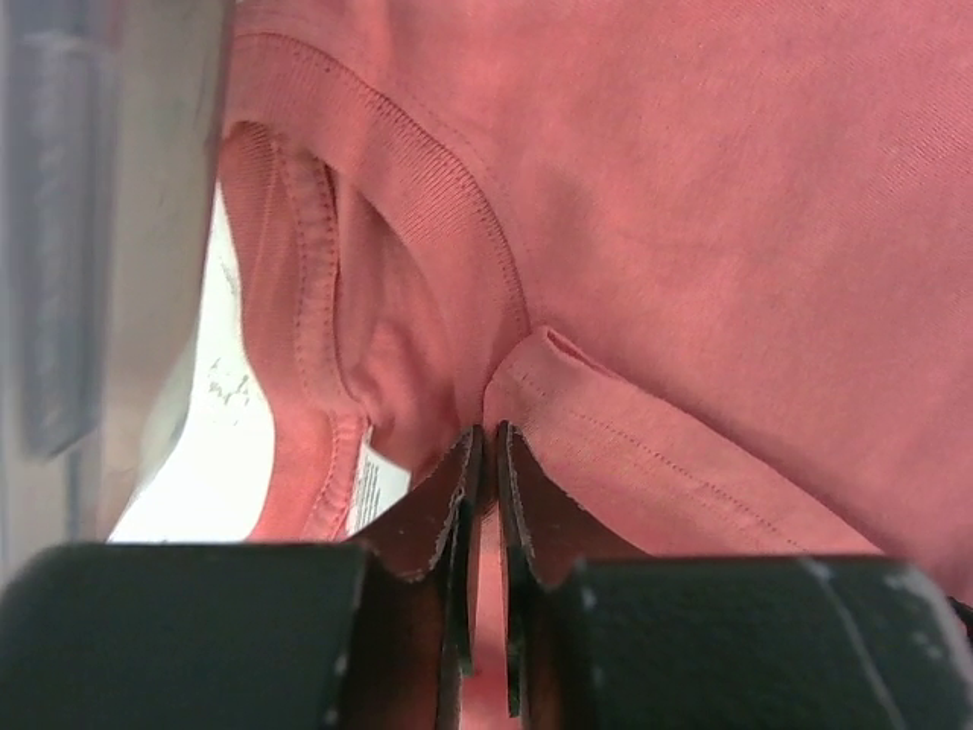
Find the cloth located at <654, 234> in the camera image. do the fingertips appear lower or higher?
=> The fingertips are lower in the camera image.
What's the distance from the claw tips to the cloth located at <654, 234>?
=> The gap is 6.4 cm.
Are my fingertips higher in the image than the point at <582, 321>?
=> No.
